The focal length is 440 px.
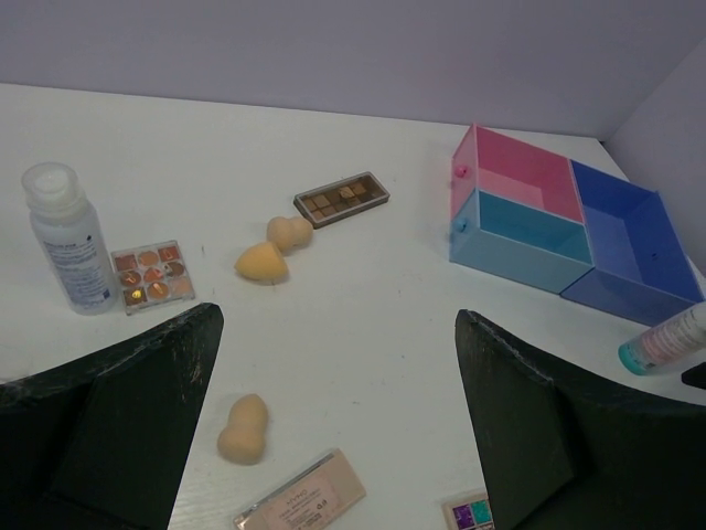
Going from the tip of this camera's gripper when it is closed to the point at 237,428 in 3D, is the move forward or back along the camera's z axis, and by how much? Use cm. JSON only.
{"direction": "forward", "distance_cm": 20.8}

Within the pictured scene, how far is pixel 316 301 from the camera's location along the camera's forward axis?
48.2cm

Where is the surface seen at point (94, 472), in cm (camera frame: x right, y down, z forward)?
(-4.8, 3.8, 8.0)

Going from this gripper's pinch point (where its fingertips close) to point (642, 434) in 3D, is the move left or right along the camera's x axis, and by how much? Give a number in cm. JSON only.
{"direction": "right", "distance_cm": 4.2}

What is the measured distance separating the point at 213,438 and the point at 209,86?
0.470 m

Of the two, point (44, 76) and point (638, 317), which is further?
point (638, 317)

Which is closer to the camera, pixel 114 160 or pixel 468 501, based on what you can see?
pixel 468 501

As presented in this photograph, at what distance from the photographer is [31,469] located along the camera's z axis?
0.211 ft

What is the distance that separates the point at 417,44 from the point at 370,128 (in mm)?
138

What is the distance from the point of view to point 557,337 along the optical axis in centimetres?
55.5

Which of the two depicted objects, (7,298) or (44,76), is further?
(44,76)

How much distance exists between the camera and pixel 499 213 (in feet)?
1.936

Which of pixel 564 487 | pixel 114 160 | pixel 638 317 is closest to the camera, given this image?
pixel 564 487

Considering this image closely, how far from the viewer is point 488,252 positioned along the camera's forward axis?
54.9 centimetres

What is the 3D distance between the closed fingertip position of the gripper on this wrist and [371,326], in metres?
0.340

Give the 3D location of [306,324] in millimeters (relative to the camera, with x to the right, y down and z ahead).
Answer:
(-50, 58, 463)

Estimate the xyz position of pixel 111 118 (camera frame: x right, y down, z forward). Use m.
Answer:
(-0.308, -0.192, 0.549)

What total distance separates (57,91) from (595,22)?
78.2cm

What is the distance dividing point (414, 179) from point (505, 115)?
27.4 centimetres

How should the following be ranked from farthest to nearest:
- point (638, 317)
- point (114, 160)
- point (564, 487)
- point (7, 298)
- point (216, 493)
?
point (638, 317) → point (114, 160) → point (7, 298) → point (216, 493) → point (564, 487)

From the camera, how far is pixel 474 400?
12.5 cm

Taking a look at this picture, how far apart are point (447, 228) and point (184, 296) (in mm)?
360

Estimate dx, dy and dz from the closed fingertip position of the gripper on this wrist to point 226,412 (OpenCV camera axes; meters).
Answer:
(-0.108, 0.112, 0.240)

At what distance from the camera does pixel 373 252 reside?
547 millimetres

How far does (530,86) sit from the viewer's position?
2.445 ft

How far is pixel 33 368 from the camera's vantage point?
0.364 metres

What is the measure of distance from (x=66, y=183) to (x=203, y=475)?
24.8 cm
